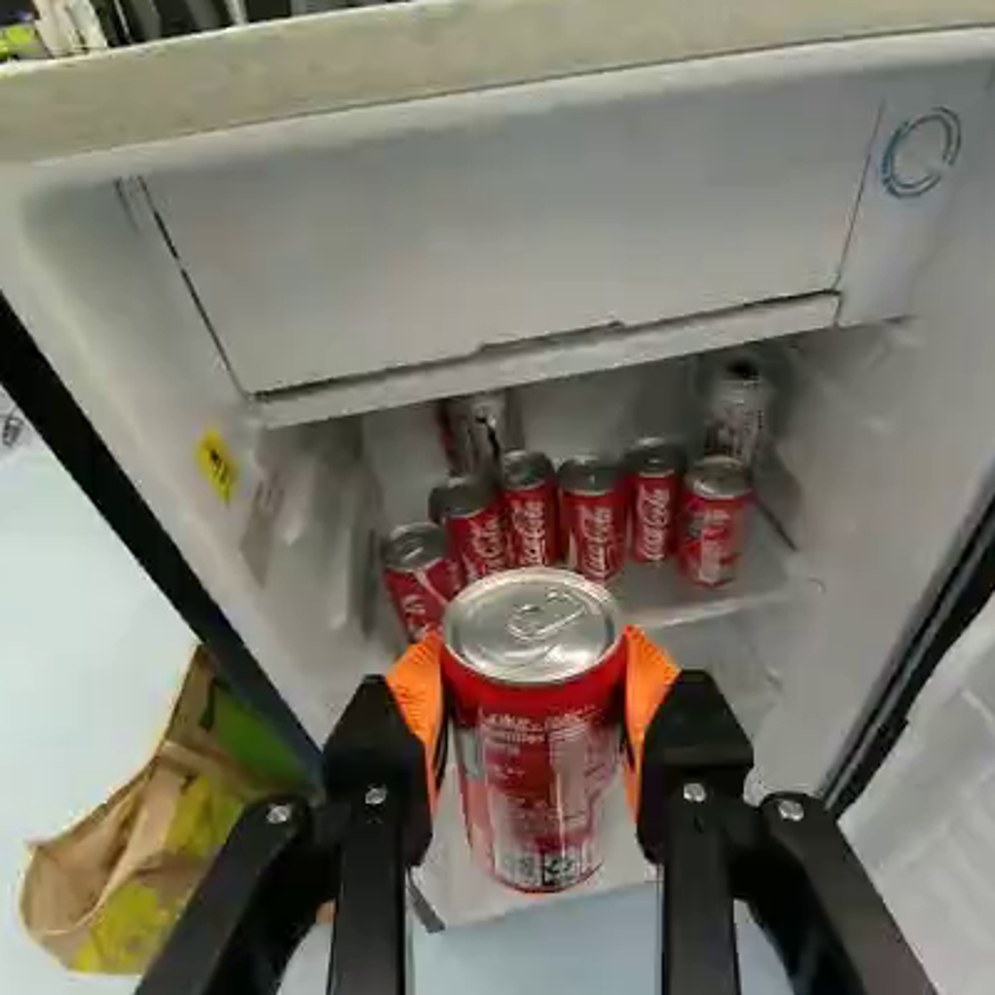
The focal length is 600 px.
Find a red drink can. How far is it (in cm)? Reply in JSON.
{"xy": [536, 647], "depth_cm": 17.1}
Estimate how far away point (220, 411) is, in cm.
29.3
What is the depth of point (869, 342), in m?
0.386
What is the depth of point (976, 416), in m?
0.315
